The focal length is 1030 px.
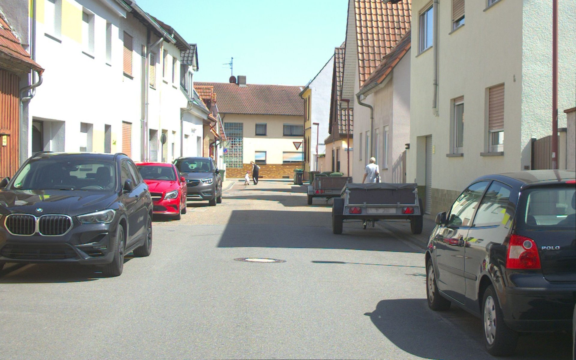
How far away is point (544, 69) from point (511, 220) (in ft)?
32.1

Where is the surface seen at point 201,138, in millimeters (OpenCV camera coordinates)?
(-4319, -1918, 52647)

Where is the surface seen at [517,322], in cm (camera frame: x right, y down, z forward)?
(175, 110, 777)

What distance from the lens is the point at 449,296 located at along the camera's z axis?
10.4 m

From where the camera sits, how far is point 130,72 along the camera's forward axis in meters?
32.2

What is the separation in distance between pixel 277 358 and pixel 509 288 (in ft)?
6.10

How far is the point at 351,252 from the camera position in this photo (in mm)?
17223

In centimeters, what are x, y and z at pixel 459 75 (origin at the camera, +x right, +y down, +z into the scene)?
(401, -232, 2378)

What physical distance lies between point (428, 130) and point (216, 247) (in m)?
11.8

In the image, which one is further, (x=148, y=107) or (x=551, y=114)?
(x=148, y=107)

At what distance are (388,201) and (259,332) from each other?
1144 cm

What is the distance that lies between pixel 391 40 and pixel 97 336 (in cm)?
3237

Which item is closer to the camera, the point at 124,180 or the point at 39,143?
the point at 124,180

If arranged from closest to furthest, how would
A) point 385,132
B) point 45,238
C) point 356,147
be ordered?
point 45,238
point 385,132
point 356,147

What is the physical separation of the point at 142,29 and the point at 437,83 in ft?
39.0

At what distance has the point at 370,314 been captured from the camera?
1034 centimetres

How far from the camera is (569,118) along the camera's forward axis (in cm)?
1718

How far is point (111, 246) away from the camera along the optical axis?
12794 mm

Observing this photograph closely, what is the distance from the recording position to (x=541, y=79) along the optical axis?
679 inches

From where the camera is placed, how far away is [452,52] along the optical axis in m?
24.7

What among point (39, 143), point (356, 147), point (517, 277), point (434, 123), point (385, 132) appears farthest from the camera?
point (356, 147)

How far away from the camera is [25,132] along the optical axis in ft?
67.6

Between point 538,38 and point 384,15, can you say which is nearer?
point 538,38
